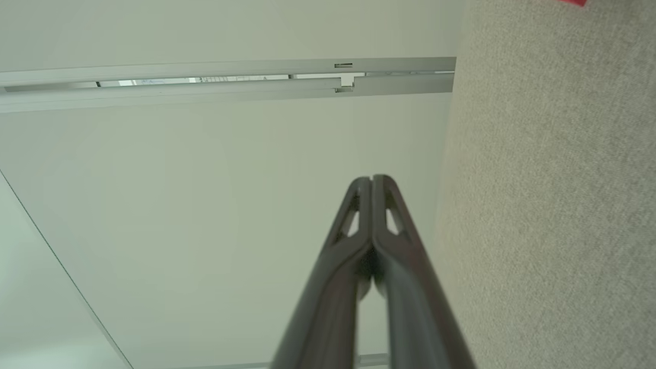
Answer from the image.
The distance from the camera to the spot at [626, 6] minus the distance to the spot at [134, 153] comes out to -63.2 centimeters.
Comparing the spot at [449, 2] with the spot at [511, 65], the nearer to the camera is the spot at [511, 65].
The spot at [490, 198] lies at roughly 29.7 centimeters from the camera.
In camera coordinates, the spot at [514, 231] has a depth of 25.8 centimeters.
